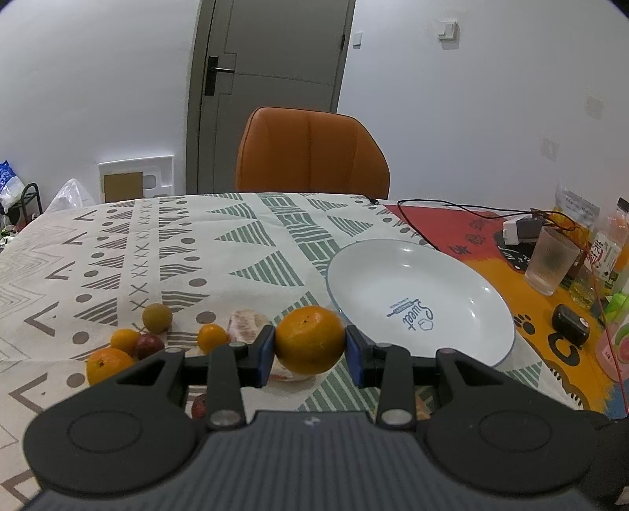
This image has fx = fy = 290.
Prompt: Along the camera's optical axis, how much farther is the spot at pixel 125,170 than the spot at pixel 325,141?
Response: Approx. 521 mm

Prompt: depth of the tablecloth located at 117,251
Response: Approx. 311 mm

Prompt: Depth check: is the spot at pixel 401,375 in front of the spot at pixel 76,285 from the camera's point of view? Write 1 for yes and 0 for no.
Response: 1

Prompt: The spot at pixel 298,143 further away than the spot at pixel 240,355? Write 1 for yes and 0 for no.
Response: 1

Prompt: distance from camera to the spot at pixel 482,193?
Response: Approx. 845 mm

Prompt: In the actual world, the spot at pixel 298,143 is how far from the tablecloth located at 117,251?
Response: Approx. 599 mm

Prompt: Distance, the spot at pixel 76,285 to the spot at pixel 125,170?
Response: Approx. 1453 mm

